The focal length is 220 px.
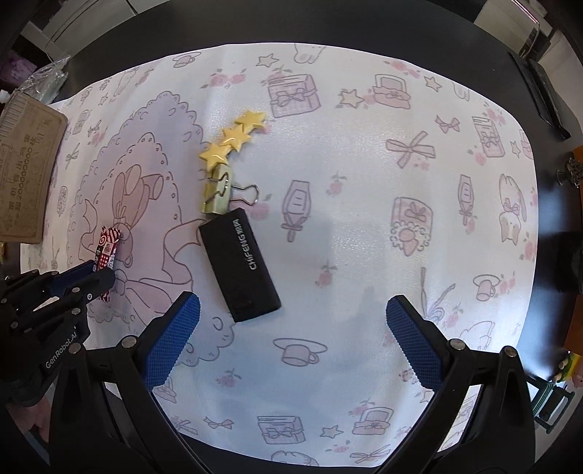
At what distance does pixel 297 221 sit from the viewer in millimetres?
154

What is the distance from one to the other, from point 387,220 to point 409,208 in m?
0.021

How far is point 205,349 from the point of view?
15.3 centimetres

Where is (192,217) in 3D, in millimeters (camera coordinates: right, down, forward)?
(-77, -11, 160)

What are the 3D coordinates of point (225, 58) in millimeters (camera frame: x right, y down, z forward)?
(-67, -174, 169)

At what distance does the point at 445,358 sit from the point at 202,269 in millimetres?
158

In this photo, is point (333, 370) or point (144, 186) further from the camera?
point (144, 186)

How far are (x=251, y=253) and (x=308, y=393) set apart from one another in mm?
121

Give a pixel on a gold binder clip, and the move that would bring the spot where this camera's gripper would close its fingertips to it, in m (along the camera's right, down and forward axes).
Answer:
[218, 194], offset (-0.054, -0.063, 0.025)

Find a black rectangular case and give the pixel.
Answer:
(240, 265)

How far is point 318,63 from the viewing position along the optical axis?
0.161 meters

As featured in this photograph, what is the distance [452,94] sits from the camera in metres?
0.149

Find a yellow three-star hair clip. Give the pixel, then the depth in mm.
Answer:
(233,140), 159 mm

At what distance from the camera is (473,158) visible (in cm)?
14.5

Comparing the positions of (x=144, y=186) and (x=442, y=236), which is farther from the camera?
(x=144, y=186)

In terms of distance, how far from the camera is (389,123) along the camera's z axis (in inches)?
6.01

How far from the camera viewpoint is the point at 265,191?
15.7 cm

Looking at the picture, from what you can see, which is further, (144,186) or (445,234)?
(144,186)

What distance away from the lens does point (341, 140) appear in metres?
0.155

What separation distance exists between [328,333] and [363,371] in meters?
0.046
